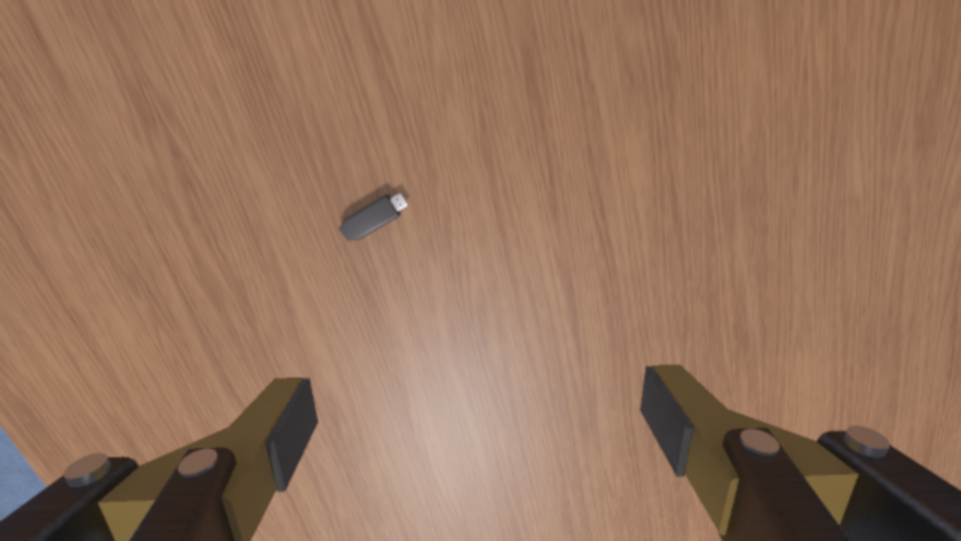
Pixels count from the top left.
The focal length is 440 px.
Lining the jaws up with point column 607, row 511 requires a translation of 9.8 cm right and 23.0 cm down.
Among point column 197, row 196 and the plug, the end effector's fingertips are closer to the plug.
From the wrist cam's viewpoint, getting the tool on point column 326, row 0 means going up.
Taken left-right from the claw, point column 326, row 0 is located 7.0 cm left.
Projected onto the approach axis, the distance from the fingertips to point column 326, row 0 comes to 17.2 cm.
